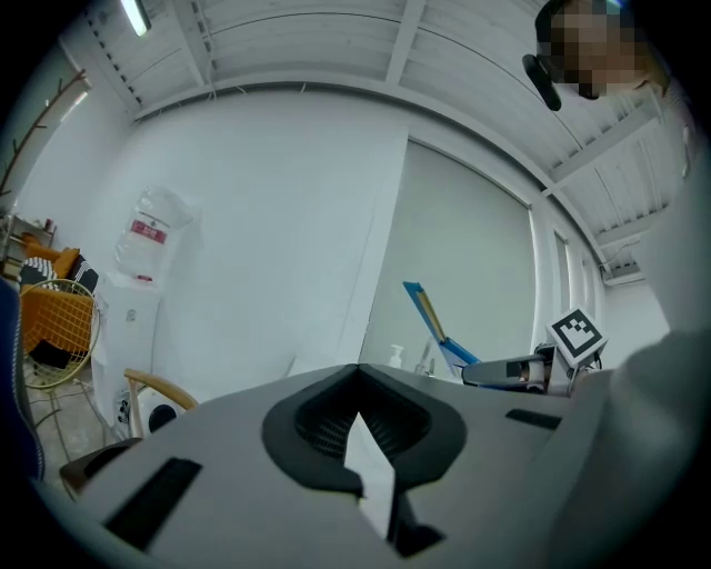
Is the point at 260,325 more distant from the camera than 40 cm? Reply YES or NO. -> YES
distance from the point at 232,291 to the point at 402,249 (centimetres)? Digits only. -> 89.7
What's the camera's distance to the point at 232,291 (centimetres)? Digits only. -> 64.7
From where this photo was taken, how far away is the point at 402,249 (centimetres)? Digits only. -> 93.5
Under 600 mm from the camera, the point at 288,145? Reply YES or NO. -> NO
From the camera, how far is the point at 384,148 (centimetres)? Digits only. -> 86.5
